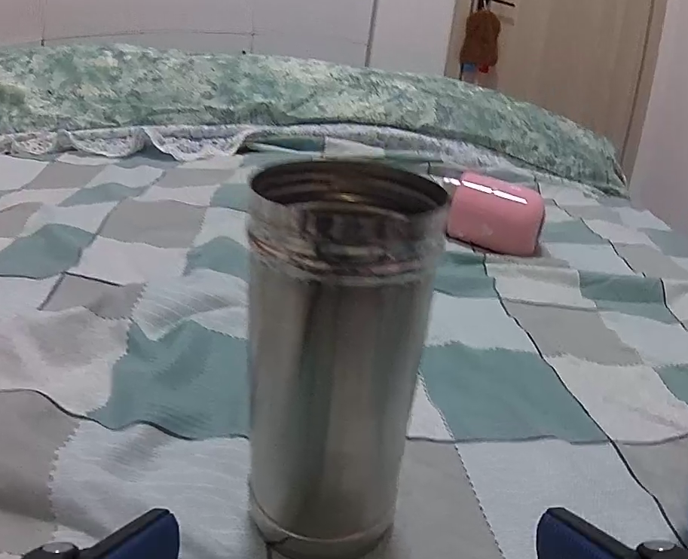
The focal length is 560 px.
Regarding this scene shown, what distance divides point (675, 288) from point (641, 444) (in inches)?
12.53

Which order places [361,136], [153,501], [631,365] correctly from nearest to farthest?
[153,501] < [631,365] < [361,136]

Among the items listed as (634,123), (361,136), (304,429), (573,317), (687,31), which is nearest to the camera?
(304,429)

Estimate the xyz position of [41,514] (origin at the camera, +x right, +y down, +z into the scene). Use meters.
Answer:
(-0.126, 0.091, 0.192)

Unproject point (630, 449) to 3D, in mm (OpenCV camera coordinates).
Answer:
(169, 95, 290)

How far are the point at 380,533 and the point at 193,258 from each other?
321mm

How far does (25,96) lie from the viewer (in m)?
0.952

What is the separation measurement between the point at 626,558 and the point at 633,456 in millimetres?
226

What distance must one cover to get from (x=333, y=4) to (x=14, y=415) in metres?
2.068

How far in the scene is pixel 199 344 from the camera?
0.333 metres

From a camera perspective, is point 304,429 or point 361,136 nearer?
point 304,429

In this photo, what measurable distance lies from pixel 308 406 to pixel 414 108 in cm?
90.1

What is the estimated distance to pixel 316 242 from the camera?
15.3 centimetres

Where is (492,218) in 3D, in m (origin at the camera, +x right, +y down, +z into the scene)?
(0.161, -0.069, 0.601)

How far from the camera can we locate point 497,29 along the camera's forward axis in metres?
2.005

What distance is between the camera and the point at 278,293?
16.3cm

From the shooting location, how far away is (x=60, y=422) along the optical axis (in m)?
0.239

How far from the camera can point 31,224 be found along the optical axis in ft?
1.739

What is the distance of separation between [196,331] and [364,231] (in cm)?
21.9

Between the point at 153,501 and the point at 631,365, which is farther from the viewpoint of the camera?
the point at 631,365

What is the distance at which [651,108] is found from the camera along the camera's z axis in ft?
7.112

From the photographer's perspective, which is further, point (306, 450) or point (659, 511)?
point (659, 511)

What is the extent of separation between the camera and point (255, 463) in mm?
203
